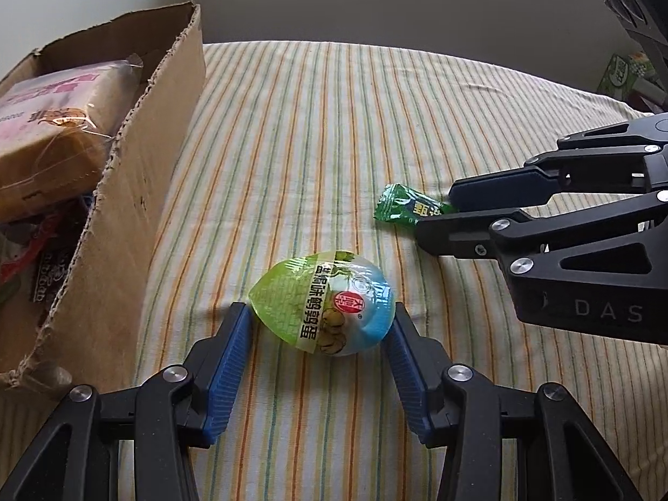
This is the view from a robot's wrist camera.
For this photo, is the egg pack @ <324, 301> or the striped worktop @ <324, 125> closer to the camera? Looks like the egg pack.
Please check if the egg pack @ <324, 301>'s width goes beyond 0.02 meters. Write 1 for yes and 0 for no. 1
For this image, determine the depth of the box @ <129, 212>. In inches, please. Its depth is about 4.1 inches.
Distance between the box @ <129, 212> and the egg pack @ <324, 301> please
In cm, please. They're about 7.4 centimeters apart.
